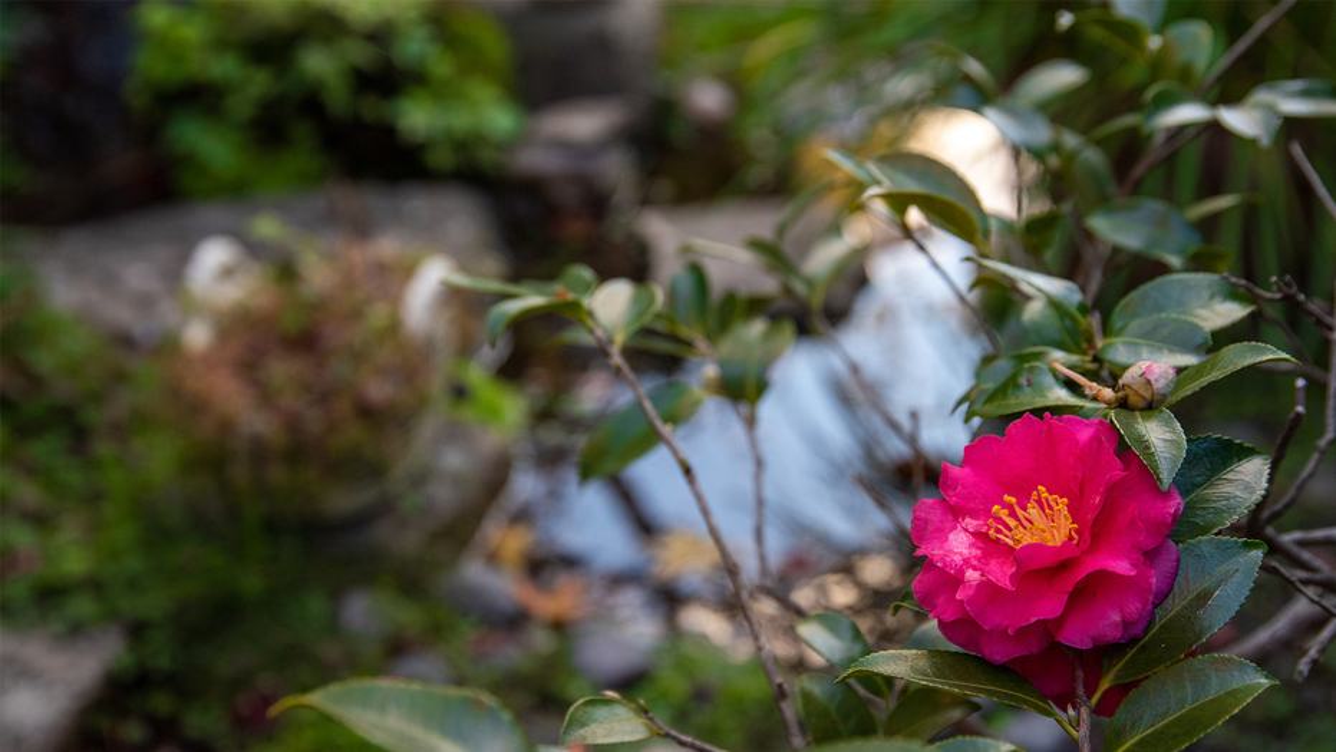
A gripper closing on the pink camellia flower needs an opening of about 7.4 cm.
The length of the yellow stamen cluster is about 2.4 cm.
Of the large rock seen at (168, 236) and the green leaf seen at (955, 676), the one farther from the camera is the large rock.
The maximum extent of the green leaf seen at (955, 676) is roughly 5.2 cm.
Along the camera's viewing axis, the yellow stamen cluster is 29.9 cm out.
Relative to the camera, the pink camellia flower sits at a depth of 29.9 cm.
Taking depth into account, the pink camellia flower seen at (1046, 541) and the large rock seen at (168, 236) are 201.2 cm apart.
